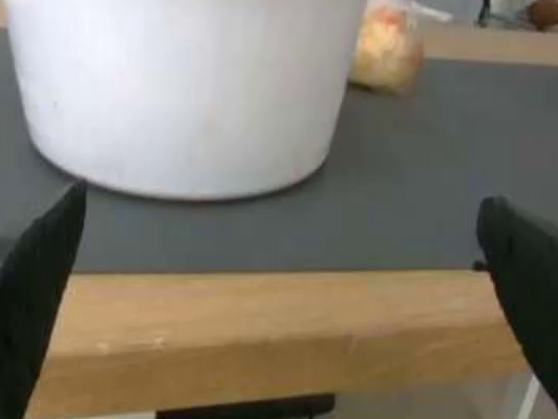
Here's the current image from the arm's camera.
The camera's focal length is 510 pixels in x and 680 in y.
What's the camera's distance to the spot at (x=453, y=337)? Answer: 21 cm
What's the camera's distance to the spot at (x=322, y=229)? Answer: 25 cm
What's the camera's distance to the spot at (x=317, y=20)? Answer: 24 cm
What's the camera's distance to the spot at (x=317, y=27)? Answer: 24 cm
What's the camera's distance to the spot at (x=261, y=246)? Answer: 23 cm
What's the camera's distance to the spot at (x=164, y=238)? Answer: 23 cm
